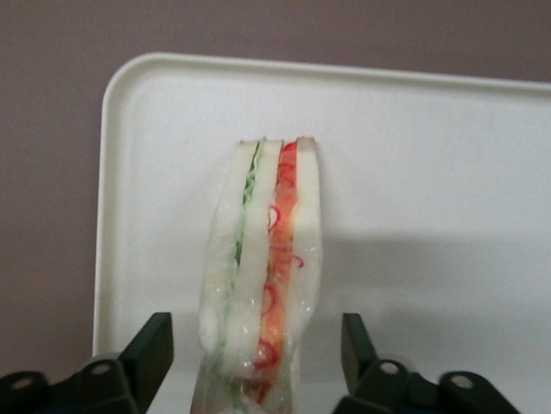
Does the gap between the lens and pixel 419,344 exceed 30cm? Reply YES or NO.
NO
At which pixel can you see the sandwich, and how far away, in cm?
265,268, 16.3cm
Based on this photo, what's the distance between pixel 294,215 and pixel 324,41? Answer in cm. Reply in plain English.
Between pixel 294,215 and pixel 324,41, the distance is 11.5cm.
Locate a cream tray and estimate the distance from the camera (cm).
439,162, 22.7cm
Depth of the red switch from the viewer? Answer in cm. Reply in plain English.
This photo doesn't show any red switch.
